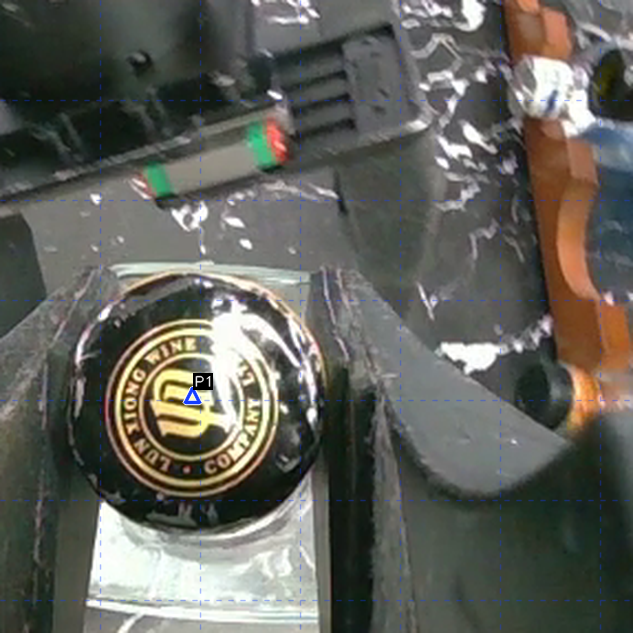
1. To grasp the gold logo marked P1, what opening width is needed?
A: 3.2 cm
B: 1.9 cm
B
